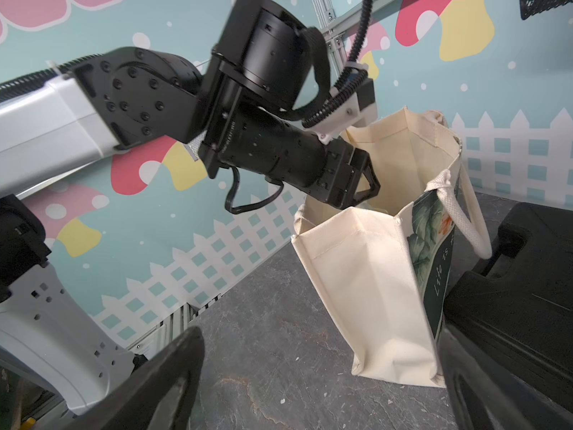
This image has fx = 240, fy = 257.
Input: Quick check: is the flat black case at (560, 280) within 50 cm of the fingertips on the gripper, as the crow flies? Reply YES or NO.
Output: YES
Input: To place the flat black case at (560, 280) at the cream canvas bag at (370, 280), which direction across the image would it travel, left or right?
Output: left
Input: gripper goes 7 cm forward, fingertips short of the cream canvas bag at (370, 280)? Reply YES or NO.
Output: YES
